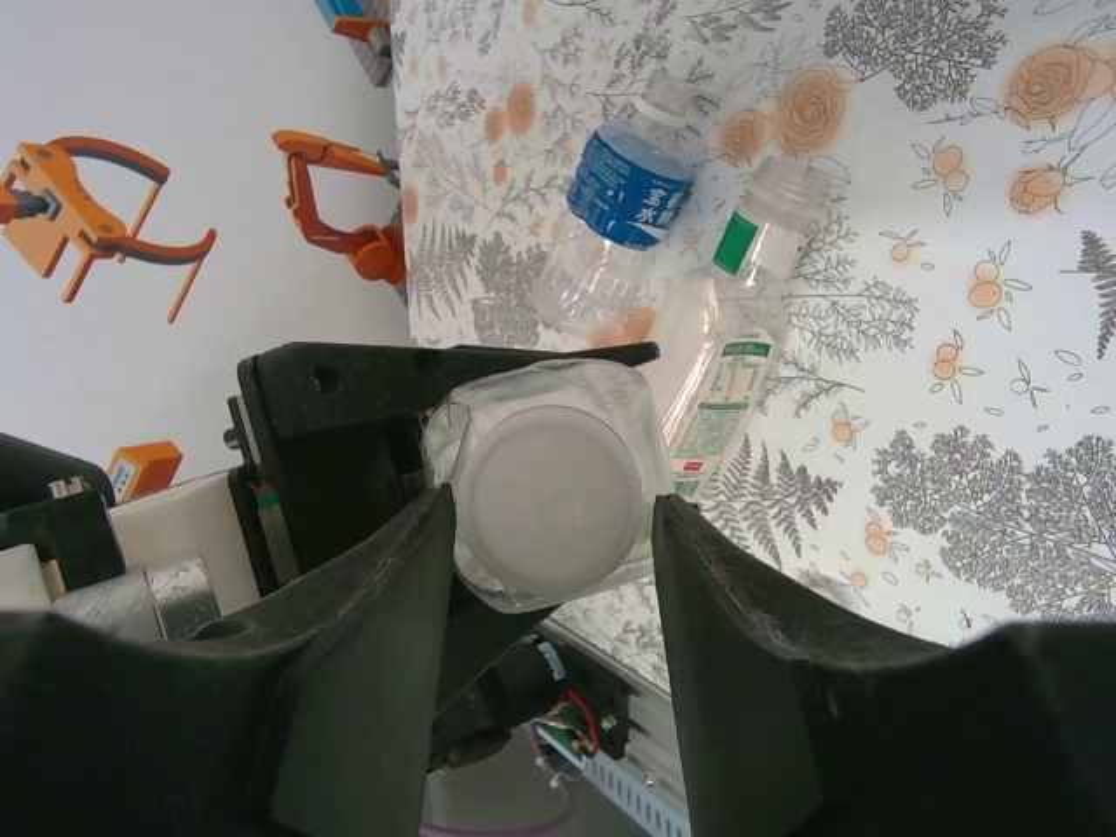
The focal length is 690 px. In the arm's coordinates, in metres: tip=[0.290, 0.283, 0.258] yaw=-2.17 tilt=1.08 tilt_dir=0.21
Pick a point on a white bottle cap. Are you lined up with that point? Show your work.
White bottle cap: at (551, 510)
Going straight down, the gripper lands at: (1021, 391)
Offset right in the image: about 0.025 m, after correcting for the viewing angle (in raw pixels, the point is left of the landing spot)
Offset up in the image: about 0.010 m, after correcting for the viewing angle (in raw pixels, the point is below the landing spot)
Image right, in the arm's axes = (cos(yaw), sin(yaw)) = (cos(-2.17), sin(-2.17)) = (-0.564, -0.826)
Image up, in the arm's axes = (-sin(yaw), cos(yaw)) = (0.826, -0.564)
Move = offset right * image right + offset up * image up = 0.025 * (-0.564, -0.826) + 0.010 * (0.826, -0.564) = (-0.006, -0.026) m
Target = tip + move = (0.290, 0.283) + (-0.006, -0.026) = (0.284, 0.257) m
Length of the move = sqrt((-0.006)^2 + (-0.026)^2) = 0.027 m
Lined up (within 0.02 m)? 0.027 >= 0.02, so no
